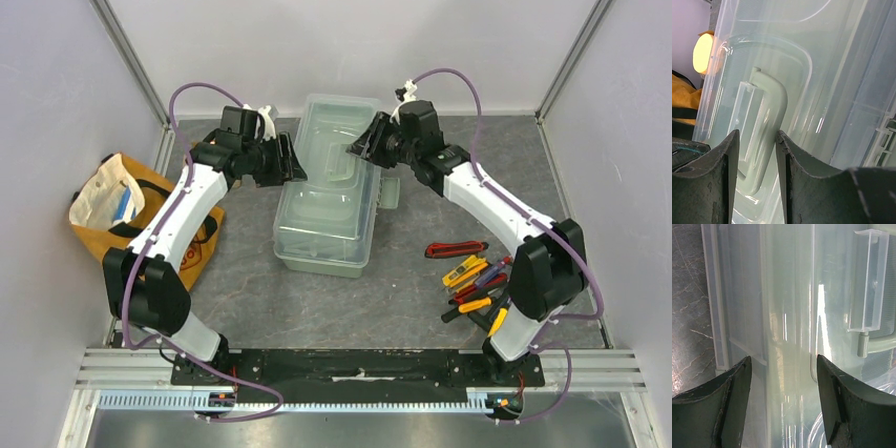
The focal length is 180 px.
lateral correction for the green carry handle at pixel (772, 100) ... 0.6 in right.
measured depth of the green carry handle at pixel (772, 100) ... 6.6 in.
